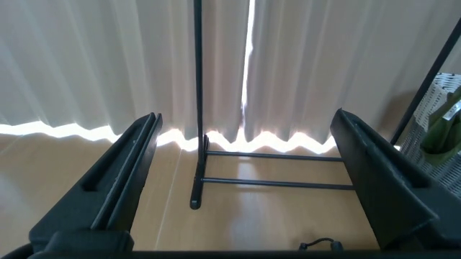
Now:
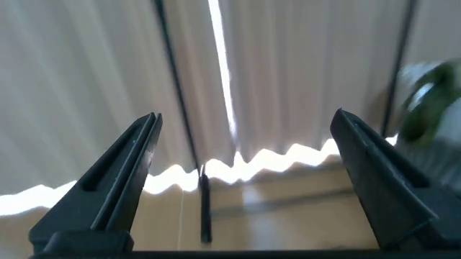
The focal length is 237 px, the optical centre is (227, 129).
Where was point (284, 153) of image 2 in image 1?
[286, 139]
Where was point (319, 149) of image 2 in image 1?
[323, 142]
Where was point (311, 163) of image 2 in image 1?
[314, 150]
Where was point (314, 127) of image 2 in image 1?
[325, 118]
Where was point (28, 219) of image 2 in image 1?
[25, 147]
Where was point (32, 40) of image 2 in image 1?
out of view
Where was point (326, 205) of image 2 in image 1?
[318, 196]
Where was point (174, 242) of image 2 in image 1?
[163, 199]
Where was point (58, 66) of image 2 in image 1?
out of view
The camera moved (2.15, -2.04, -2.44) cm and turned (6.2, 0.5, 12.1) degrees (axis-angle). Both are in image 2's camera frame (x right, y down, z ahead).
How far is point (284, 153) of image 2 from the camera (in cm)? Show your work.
In image 1: (286, 139)
Lens distortion: small
Without the rotation = (286, 139) rotated by (-6.2, -0.5, -12.1) degrees = (288, 152)
Shift in x = 288 - 284 = 4 px, too small to triangulate
Depth by eye ≈ 118.9 cm
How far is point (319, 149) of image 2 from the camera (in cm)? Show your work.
In image 1: (323, 142)
Lens distortion: small
Without the rotation = (323, 142) rotated by (-6.2, -0.5, -12.1) degrees = (325, 147)
Shift in x = 325 - 319 = 6 px, too small to triangulate
Depth by eye ≈ 117.5 cm
